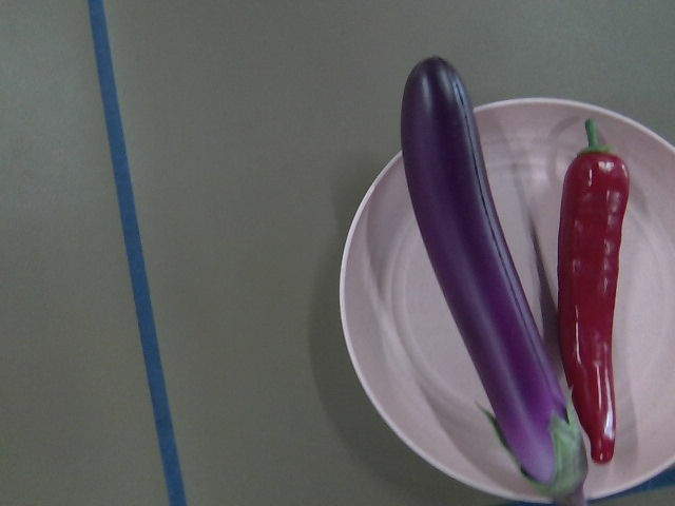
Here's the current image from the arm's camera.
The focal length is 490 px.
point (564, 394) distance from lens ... 28.1 cm.
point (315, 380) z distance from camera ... 29.7 cm.
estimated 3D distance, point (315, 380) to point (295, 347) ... 2.3 cm.
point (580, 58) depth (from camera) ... 31.6 cm.
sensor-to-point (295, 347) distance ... 29.9 cm.
